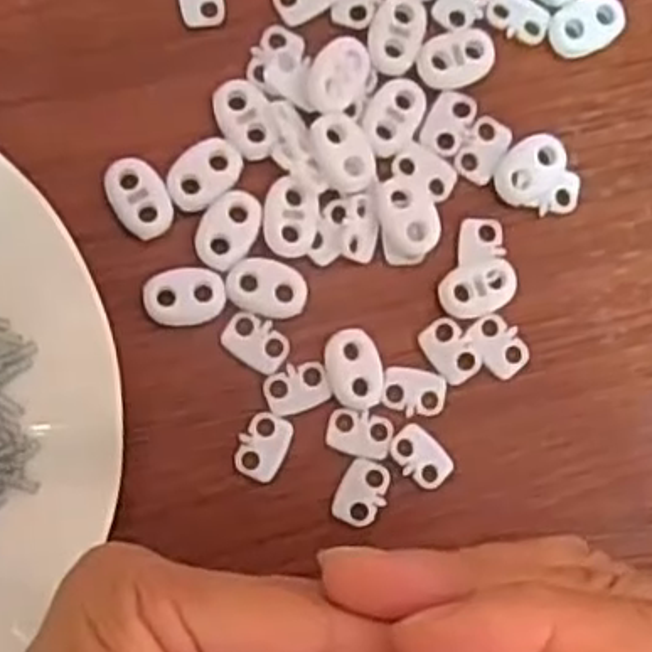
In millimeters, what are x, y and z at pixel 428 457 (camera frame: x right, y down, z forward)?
(29, 38, 297)

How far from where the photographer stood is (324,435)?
0.295 m

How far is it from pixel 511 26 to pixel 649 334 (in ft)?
0.323

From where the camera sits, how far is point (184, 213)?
29.6 centimetres

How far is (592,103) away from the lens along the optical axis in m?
0.319

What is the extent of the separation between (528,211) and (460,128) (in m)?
0.031

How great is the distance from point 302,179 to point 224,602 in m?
0.146

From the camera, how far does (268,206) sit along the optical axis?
0.976ft

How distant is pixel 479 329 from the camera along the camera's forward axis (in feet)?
0.994

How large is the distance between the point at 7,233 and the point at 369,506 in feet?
0.403

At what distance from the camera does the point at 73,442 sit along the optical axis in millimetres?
269

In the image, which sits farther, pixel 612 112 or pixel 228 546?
pixel 612 112

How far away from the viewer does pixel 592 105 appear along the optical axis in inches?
12.57

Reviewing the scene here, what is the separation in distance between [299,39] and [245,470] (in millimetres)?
124

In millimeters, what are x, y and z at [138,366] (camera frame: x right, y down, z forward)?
(-53, 12, 292)

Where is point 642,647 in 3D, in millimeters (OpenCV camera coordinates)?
(53, 54, 172)

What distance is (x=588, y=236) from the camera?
31.4 centimetres

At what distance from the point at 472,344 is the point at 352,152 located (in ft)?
0.209

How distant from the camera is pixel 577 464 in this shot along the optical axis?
0.305 m
